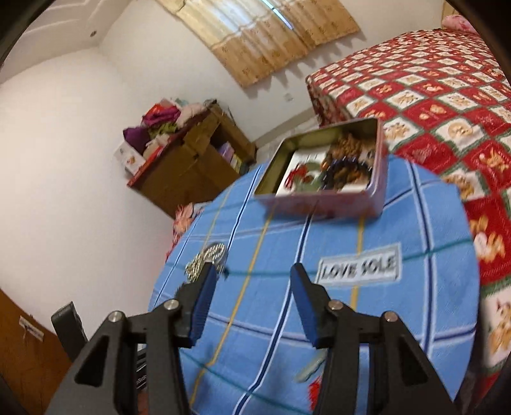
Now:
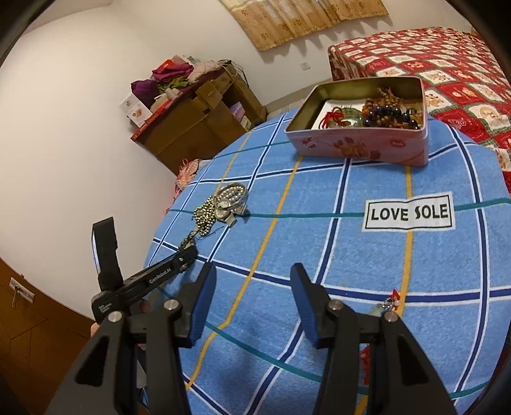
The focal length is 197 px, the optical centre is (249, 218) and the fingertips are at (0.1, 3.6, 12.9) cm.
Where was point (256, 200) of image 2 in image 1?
[234, 259]
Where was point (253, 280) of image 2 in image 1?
[232, 328]
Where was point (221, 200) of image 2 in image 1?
[206, 258]
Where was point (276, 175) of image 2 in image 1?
[249, 234]
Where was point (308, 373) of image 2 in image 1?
[270, 400]
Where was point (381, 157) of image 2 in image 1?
[337, 213]
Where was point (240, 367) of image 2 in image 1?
[222, 395]
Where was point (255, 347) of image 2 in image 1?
[233, 380]
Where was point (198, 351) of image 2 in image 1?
[192, 383]
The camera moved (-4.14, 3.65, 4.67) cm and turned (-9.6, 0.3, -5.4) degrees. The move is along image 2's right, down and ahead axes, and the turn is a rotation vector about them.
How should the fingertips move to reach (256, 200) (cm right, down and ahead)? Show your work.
In image 1: (234, 259)
Lens distortion: small
With the camera's turn undone = (234, 259) rotated by (9.6, -0.3, 5.4) degrees = (231, 224)
Disparity in x = 231 − 256 = -25 px
Pixels from centre = 231 − 249 = -18 px
Depth = (focal length × move right − pixels from centre × move ahead) / disparity = (197 × (-4.14) − (-18) × 4.67) / (-25) = (-815.58 − (-84.06)) / (-25) = -731.52 / (-25) = 29.3 cm
Right of the camera = (x − centre x) × depth / focal length = (256 − 249) × 29.3 / 197 = 1.0 cm
Down from the camera = (y − centre y) × depth / focal length = (200 − 218) × 29.3 / 197 = -2.7 cm
From the fingertips = (right, down, depth) − fingertips = (1.0, -2.7, 29.3) − (0.1, 3.6, 12.9) = (0.9, -6.3, 16.4) cm
Between the fingers? no
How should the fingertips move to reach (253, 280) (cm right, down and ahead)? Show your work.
In image 1: (232, 328)
Lens distortion: too large to triangulate
Depth ≈ 20.7 cm
Right of the camera ≈ 0.4 cm
Down from the camera ≈ 6.8 cm
From the fingertips = (right, down, depth) − fingertips = (0.4, 6.8, 20.7) − (0.1, 3.6, 12.9) = (0.3, 3.2, 7.8) cm
Between the fingers? no
